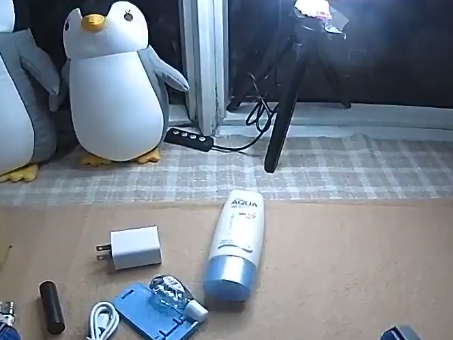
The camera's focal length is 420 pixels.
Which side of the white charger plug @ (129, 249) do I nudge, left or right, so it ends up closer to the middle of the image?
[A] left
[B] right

[A] left

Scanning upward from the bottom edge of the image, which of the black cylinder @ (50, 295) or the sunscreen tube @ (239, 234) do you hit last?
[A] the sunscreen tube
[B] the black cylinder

[A] the sunscreen tube

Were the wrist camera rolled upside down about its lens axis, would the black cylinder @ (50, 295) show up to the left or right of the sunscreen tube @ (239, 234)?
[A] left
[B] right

[B] right

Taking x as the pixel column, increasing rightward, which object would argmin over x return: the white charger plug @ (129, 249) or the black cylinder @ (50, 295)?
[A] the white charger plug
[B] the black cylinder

[B] the black cylinder

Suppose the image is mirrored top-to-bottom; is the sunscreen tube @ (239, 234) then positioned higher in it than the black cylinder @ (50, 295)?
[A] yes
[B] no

[B] no

